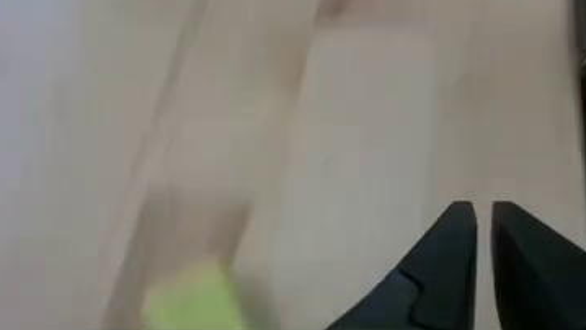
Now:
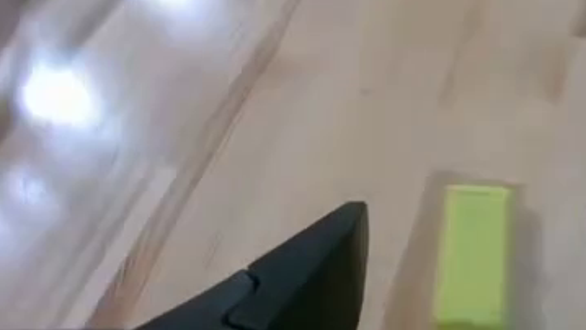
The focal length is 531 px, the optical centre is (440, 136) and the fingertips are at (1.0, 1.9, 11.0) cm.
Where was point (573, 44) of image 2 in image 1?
[316, 30]
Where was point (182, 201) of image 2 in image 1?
out of view
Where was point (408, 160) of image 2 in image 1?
[117, 181]
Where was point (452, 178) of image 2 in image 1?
[171, 205]
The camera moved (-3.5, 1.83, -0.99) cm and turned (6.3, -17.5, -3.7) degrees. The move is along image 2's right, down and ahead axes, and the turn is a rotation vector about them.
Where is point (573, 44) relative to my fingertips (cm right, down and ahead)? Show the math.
In image 1: (316, 30)
Lens distortion: small
With the camera's turn undone = (316, 30) rotated by (-6.3, 17.5, 3.7) degrees = (486, 89)
Parallax in x = 486 − 573 = -87 px
Pixels from centre = 486 − 440 = 46 px
Depth = (focal length × move right − pixels from centre × move ahead) / parallax = (531 × (-3.5) − 46 × (-0.99)) / (-87) = (-1858.5 − (-45.54)) / (-87) = -1812.96 / (-87) = 20.8 cm
Right of the camera = (x − centre x) × depth / focal length = (573 − 440) × 20.8 / 531 = 5.2 cm
Down from the camera = (y − centre y) × depth / focal length = (44 − 136) × 20.8 / 531 = -3.6 cm
Offset = (right, down, depth) − fingertips = (5.2, -3.6, 20.8) − (1.0, 1.9, 11.0) = (4.2, -5.5, 9.8) cm
Is that point where the fingertips would close? no
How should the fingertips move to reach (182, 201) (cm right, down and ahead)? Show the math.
In image 1: out of view, so can't triangulate
Depth ≈ 18.8 cm
Right of the camera = (x − centre x) × depth / focal length = (182 − 440) × 18.8 / 531 = -9.1 cm
Down from the camera = (y − centre y) × depth / focal length = (201 − 136) × 18.8 / 531 = 2.3 cm
Offset = (right, down, depth) − fingertips = (-9.1, 2.3, 18.8) − (1.0, 1.9, 11.0) = (-10.1, 0.4, 7.8) cm
Is that point where the fingertips would close? no
